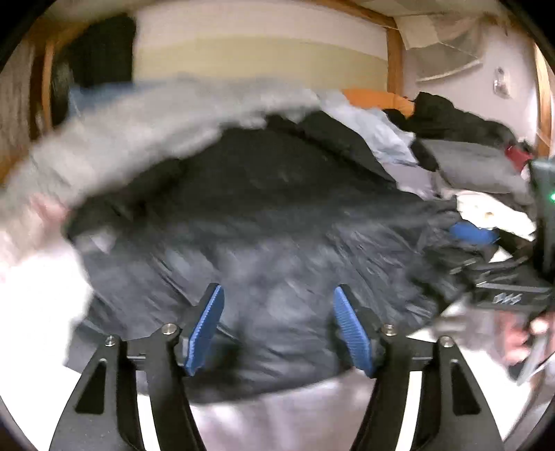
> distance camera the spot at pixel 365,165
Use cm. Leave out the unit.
41.9
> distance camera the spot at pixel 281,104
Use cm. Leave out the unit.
62.9
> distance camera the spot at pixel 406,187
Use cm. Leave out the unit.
43.8
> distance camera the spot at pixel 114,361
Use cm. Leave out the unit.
5.0
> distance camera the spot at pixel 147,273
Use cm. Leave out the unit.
18.2
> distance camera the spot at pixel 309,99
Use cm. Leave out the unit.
67.1
